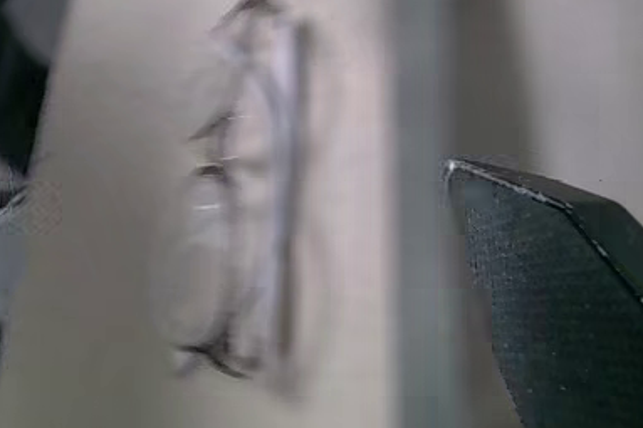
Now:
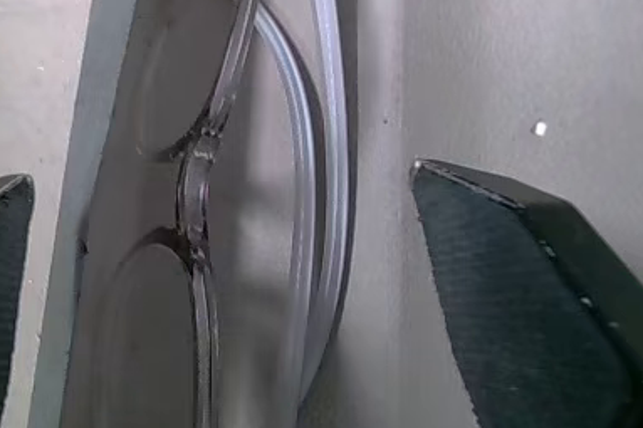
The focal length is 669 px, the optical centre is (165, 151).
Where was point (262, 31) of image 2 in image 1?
moved
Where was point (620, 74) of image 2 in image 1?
out of view
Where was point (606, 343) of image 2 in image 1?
on the gripper
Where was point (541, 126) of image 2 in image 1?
out of view
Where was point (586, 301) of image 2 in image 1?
on the gripper
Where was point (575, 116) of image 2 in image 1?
out of view
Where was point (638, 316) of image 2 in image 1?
on the gripper
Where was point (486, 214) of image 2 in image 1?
on the gripper
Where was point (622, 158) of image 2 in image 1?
out of view
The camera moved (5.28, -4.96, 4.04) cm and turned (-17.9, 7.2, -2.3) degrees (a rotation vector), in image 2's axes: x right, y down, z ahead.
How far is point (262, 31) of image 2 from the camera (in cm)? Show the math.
In image 1: it moved, so can't triangulate
Estimated depth ≈ 13.1 cm
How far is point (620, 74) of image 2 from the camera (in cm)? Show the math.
In image 1: out of view, so can't triangulate
Estimated depth ≈ 12.0 cm
